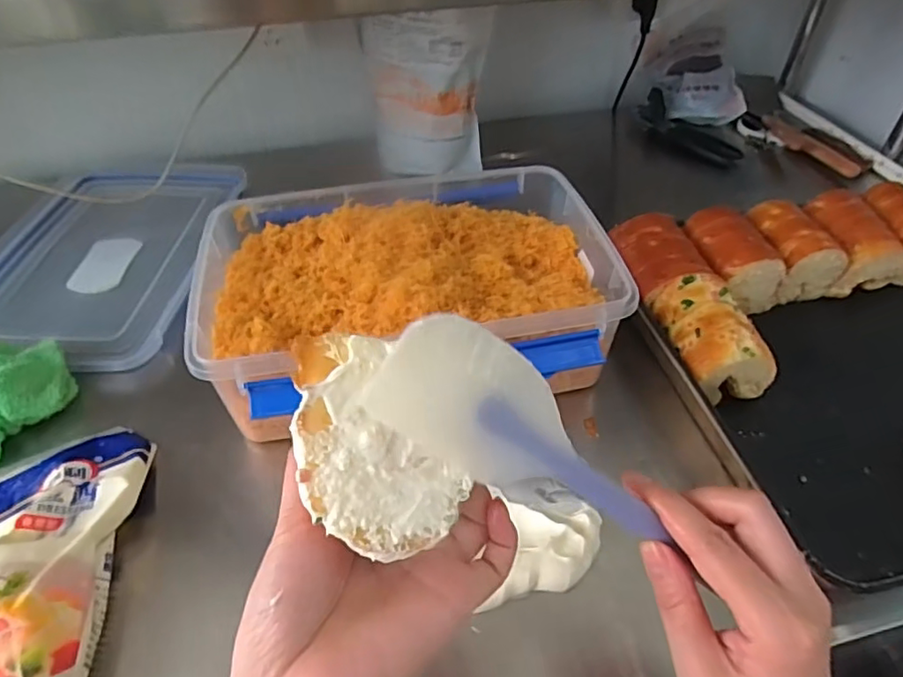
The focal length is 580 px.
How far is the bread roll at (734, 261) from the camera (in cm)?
60.1
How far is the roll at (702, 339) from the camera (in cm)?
52.1
